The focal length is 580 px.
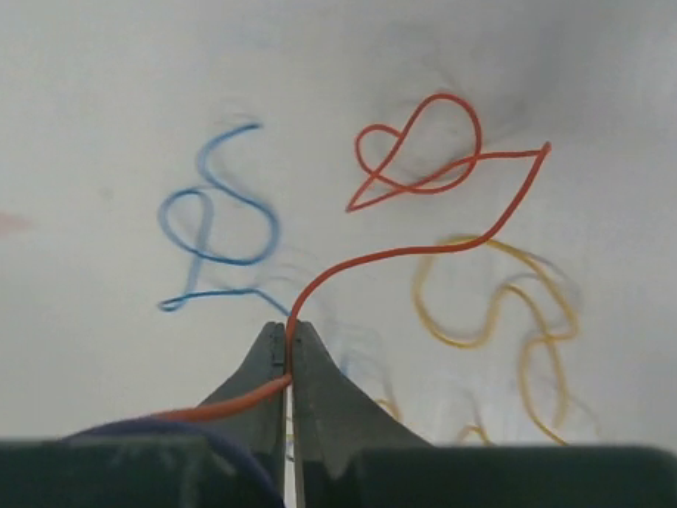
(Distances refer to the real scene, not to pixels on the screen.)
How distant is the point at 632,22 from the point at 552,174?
0.051 metres

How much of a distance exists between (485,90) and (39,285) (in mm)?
274

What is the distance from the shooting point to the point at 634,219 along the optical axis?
200 mm

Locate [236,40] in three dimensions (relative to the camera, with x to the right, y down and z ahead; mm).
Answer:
(-40, -84, 225)

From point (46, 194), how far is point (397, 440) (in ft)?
0.927

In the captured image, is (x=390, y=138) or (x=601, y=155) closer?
(x=601, y=155)

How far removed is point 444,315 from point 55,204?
21.1cm

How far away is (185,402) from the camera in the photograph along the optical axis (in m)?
0.322

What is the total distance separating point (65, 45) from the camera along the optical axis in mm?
255

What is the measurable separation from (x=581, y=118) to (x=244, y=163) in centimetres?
13.1

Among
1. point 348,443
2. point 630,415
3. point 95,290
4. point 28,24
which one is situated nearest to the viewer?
point 348,443

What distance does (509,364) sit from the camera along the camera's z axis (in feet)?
0.781

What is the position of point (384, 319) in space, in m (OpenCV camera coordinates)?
(0.019, 0.029, 0.251)

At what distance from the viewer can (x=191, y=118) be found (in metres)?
0.247

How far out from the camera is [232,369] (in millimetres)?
298

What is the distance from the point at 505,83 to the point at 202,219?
143 millimetres

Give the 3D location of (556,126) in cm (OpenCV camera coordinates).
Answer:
(7.2, -4.2, 19.7)

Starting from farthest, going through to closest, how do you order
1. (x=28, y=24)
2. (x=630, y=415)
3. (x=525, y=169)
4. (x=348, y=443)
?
(x=28, y=24) → (x=630, y=415) → (x=525, y=169) → (x=348, y=443)

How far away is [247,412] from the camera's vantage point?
0.284ft

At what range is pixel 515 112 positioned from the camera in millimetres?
200

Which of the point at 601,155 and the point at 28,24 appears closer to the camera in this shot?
the point at 601,155

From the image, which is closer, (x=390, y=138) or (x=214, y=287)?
(x=390, y=138)

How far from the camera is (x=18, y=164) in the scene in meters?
0.297
